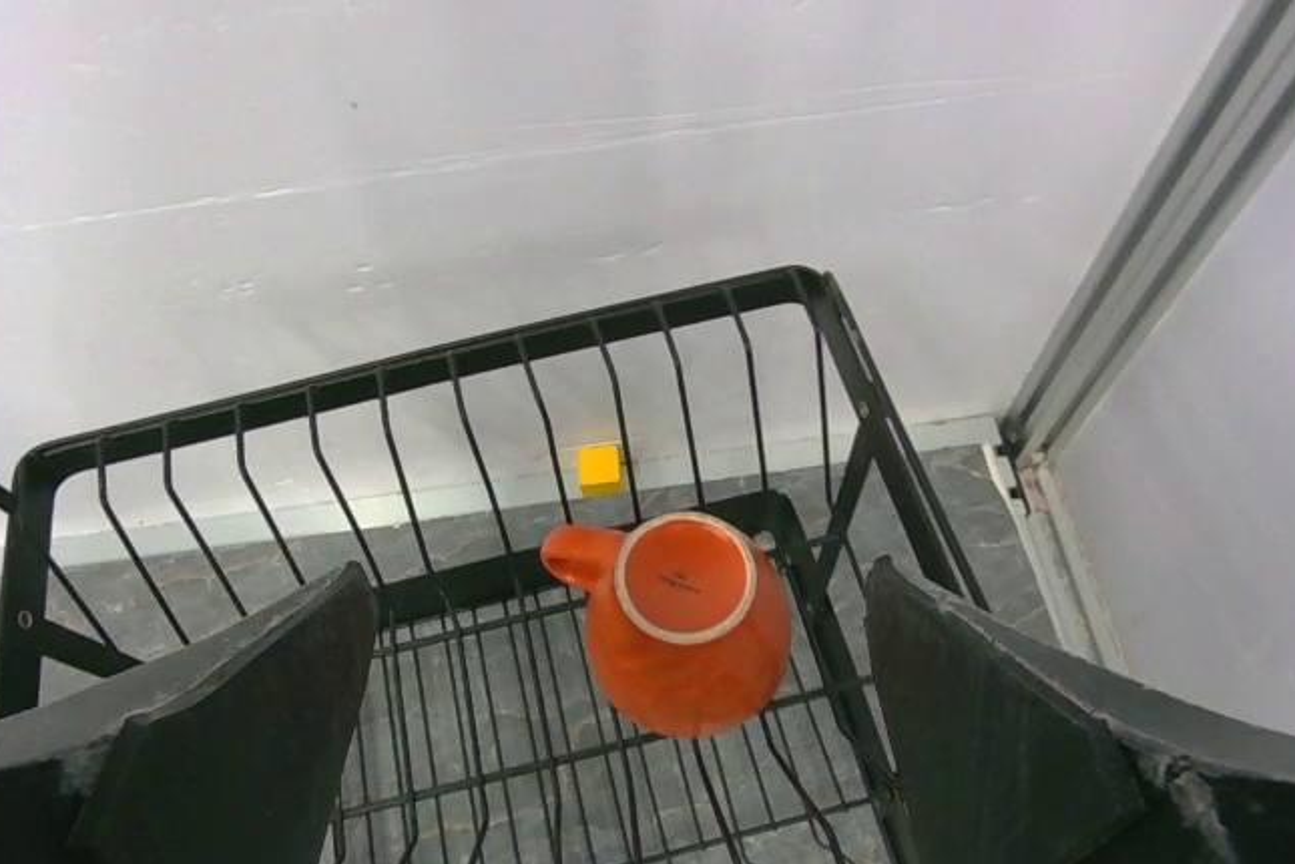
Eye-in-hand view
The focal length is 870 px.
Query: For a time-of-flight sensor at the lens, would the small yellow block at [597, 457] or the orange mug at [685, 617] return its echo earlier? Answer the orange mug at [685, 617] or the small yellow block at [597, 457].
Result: the orange mug
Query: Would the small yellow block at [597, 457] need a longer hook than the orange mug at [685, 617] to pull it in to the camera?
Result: yes
